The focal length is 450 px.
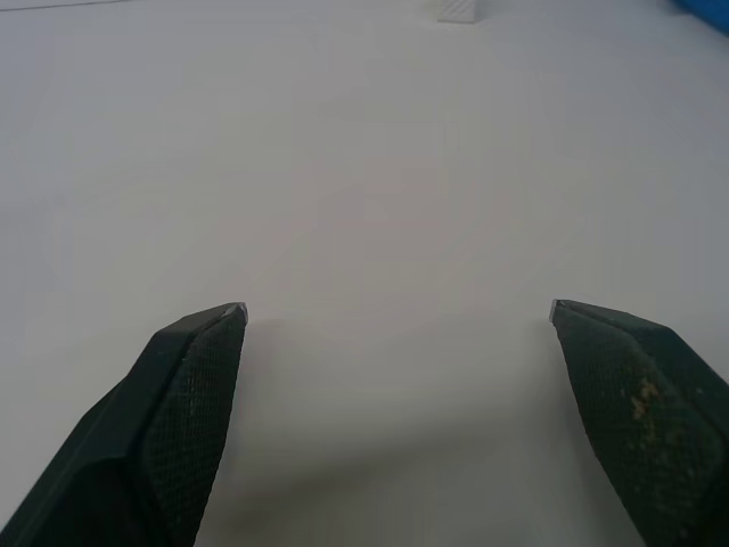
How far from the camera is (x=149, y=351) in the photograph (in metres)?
0.070

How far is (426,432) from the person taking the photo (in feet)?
0.328

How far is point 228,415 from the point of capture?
87 mm

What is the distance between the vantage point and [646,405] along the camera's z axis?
6.7cm

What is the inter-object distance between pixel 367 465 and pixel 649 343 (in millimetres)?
60

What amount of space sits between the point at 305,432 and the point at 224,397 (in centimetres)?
2.3

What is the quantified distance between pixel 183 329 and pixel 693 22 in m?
0.302

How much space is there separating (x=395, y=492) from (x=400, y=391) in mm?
22

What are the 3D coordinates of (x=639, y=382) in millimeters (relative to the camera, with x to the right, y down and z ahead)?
(43, 17, 69)

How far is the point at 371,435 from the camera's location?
0.326ft

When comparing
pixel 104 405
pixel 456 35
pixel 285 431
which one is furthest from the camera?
pixel 456 35

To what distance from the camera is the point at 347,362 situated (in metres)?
0.110

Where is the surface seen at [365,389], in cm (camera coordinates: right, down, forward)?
(0.0, 2.7, 10.6)

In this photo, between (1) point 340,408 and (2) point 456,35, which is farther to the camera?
(2) point 456,35

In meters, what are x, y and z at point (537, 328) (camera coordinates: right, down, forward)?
(0.043, 0.014, 0.113)

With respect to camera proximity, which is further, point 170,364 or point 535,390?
point 535,390

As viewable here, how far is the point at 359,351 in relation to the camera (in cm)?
11.2

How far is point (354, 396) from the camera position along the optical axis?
105 millimetres

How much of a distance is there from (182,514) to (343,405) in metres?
0.044

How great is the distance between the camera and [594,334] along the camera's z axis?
0.270 ft

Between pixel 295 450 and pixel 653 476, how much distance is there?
66 mm

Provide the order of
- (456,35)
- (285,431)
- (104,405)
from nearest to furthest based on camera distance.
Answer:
(104,405), (285,431), (456,35)

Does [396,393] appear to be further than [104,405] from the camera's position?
Yes
